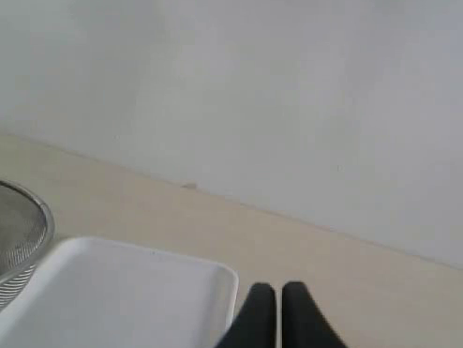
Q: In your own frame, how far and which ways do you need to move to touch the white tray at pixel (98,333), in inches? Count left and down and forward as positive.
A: [6, 7, 9]
